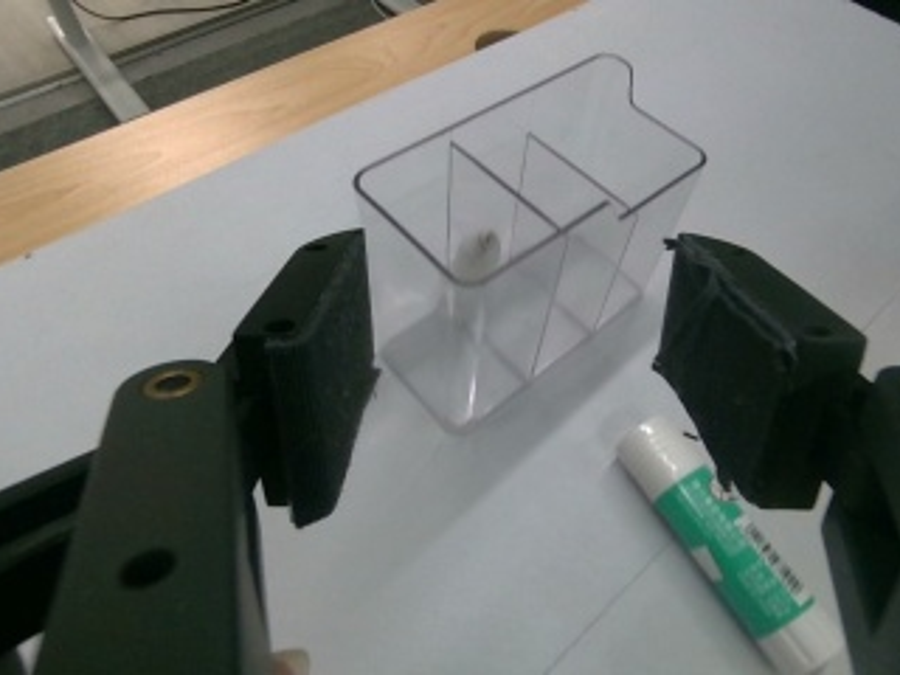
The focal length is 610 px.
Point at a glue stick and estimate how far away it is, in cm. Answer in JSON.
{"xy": [794, 634], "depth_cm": 20.0}
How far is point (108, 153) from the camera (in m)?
0.37
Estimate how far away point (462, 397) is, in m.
0.24
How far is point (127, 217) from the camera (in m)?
0.32
